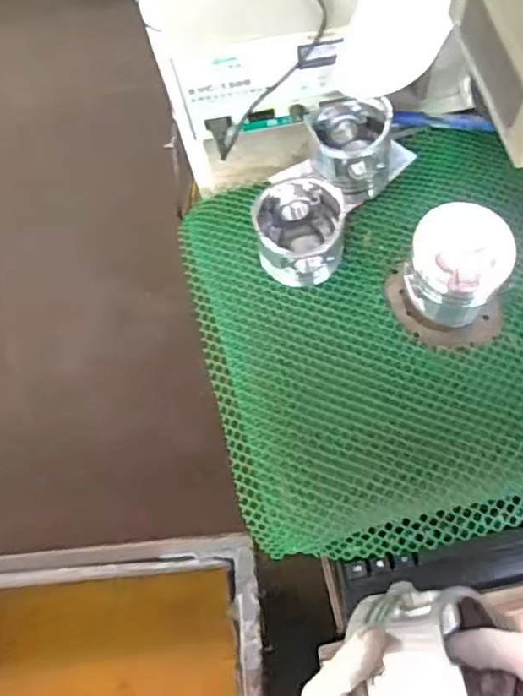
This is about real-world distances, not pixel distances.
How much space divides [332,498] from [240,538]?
144 millimetres

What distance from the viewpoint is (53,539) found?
1.56m

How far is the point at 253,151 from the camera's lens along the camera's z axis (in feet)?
2.53

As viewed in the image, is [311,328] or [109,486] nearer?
[311,328]

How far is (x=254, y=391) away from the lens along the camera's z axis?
632 millimetres

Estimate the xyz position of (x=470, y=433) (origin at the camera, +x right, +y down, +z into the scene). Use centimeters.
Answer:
(20.1, 8.2, 59.4)

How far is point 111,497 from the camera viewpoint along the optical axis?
162.7 cm

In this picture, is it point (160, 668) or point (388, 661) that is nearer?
point (388, 661)

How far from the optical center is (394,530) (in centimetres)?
58.7

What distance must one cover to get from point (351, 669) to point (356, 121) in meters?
0.54

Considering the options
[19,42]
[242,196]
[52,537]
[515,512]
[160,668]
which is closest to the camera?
[515,512]

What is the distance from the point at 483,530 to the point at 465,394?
0.414 feet

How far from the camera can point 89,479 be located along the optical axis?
1.61 metres

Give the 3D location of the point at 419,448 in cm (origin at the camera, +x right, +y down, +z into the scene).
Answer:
(15.2, 9.6, 59.5)

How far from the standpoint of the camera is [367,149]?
2.122ft

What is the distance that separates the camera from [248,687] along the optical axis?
2.069ft

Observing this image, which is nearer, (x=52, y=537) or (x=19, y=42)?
(x=52, y=537)

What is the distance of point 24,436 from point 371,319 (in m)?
1.17

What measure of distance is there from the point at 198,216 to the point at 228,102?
13.3cm

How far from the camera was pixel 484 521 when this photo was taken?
0.58 m

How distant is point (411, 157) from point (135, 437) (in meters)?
1.17

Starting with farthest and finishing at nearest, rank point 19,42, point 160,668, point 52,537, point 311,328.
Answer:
point 19,42
point 52,537
point 160,668
point 311,328

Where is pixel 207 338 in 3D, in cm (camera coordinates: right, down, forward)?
(-5.6, -1.1, 65.4)
